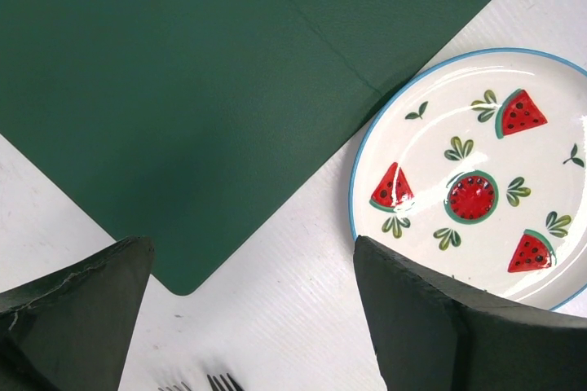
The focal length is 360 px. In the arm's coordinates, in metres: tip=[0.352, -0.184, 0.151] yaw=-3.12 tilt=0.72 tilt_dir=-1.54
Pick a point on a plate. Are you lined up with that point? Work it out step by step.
Plate: pixel (473, 182)
Spot straight below the gripper: (254, 196)
Offset right in the image ≈ 0.166 m
Offset up in the image ≈ 0.011 m
Image right, in the arm's axes = (cos(yaw), sin(yaw)) = (cos(-3.12), sin(-3.12)) = (-1.000, -0.022)
Image up, in the arm's axes = (-sin(yaw), cos(yaw)) = (0.022, -1.000)
Move = offset right × image right + offset up × image up = 0.166 × (-1.000, -0.022) + 0.011 × (0.022, -1.000) = (-0.166, -0.015) m
New position = tip + move = (0.352, -0.184) + (-0.166, -0.015) = (0.186, -0.199) m
Distance to move = √((-0.166)² + (-0.015)²) = 0.167 m
Lined up (within 0.02 m)? 0.167 ≥ 0.02, so no
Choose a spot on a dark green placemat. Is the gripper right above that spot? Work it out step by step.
Dark green placemat: pixel (178, 103)
Spot straight below the gripper: (254, 196)
Offset right in the image ≈ -0.057 m
Offset up in the image ≈ 0.070 m
Image right, in the arm's axes = (cos(yaw), sin(yaw)) = (cos(-3.12), sin(-3.12)) = (-1.000, -0.022)
Image up, in the arm's axes = (-sin(yaw), cos(yaw)) = (0.022, -1.000)
Move = offset right × image right + offset up × image up = -0.057 × (-1.000, -0.022) + 0.070 × (0.022, -1.000) = (0.059, -0.069) m
New position = tip + move = (0.352, -0.184) + (0.059, -0.069) = (0.411, -0.253) m
Distance to move = √(0.059² + (-0.069)²) = 0.091 m
Lined up (within 0.02 m)? 0.091 ≥ 0.02, so no
